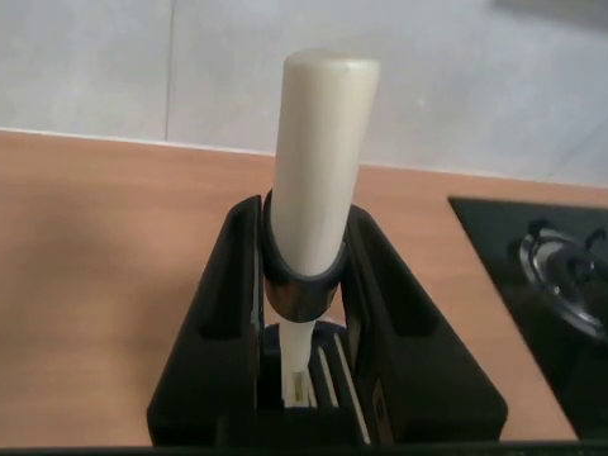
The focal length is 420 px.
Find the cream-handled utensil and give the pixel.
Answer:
(322,165)

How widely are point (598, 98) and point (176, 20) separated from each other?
2.494 ft

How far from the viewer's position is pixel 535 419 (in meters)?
0.542

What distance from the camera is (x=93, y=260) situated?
47.0 centimetres

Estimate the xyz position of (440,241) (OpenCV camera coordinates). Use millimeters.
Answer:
(226, 23, 711)

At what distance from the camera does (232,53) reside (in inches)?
22.66

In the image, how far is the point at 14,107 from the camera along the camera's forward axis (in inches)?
22.30

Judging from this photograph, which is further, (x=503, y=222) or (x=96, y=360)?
(x=503, y=222)

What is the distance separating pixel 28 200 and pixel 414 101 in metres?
0.606

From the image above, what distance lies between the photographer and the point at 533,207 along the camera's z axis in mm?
872

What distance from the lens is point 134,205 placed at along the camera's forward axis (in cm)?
54.3

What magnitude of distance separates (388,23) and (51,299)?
56.4 cm

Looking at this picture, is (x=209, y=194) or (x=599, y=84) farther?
(x=599, y=84)

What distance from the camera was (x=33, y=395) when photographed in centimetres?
36.1

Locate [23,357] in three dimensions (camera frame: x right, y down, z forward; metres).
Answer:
(-0.278, 0.129, 0.378)

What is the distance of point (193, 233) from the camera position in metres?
0.543

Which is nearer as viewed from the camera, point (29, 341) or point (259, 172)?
point (29, 341)

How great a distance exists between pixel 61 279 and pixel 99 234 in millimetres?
75
